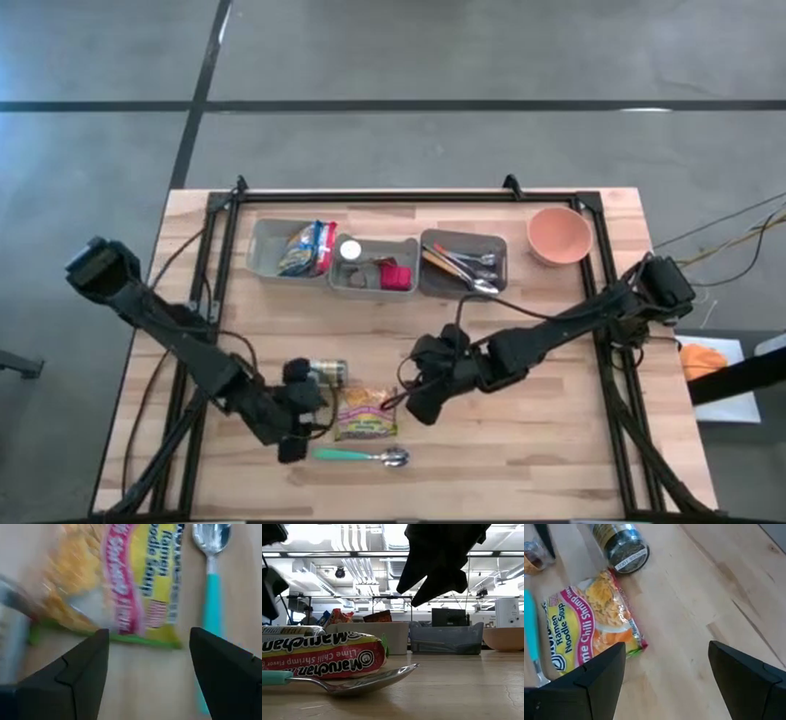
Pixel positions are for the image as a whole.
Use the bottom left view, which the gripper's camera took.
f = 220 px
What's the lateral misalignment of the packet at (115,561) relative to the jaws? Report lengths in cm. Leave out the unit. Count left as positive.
+2.1

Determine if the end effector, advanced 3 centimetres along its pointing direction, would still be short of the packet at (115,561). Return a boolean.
True

